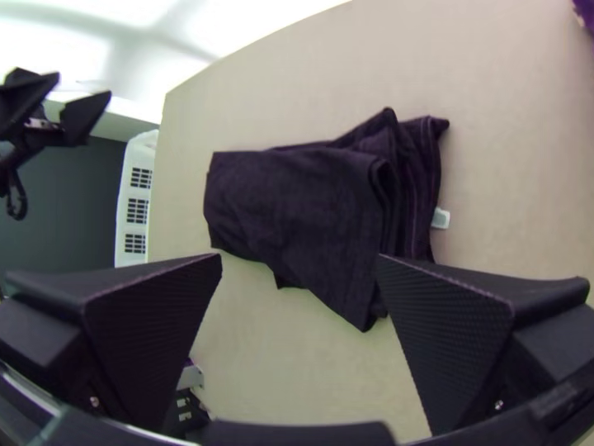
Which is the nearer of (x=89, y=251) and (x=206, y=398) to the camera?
(x=206, y=398)

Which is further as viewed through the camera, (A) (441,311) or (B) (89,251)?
(B) (89,251)

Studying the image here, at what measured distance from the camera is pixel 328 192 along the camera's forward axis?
283 millimetres

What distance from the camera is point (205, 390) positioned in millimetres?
530

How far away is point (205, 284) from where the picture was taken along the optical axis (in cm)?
9.7

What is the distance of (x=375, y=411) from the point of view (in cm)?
27.5

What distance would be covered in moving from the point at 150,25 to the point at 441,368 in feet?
2.381

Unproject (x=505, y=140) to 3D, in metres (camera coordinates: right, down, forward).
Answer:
(0.186, -0.067, 0.195)

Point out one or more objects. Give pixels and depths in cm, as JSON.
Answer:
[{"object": "shirt", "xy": [308, 199], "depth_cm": 30.0}]

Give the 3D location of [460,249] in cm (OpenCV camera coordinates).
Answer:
(14.8, 2.8, 22.7)

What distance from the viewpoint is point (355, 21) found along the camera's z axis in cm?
29.3

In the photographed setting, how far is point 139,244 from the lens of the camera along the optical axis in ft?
3.480

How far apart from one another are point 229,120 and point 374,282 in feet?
1.203

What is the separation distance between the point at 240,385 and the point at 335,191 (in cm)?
38.9

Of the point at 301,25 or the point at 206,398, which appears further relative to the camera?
the point at 206,398

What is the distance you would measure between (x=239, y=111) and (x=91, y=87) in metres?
0.716

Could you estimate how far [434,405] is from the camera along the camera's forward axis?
0.222 ft

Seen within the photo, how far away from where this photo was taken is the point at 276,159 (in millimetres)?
330
